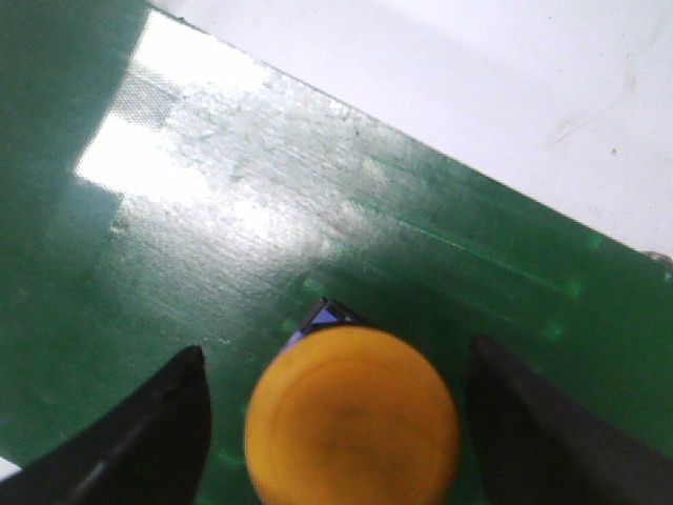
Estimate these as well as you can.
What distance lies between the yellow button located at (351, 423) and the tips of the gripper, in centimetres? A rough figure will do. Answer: Approximately 2 centimetres.
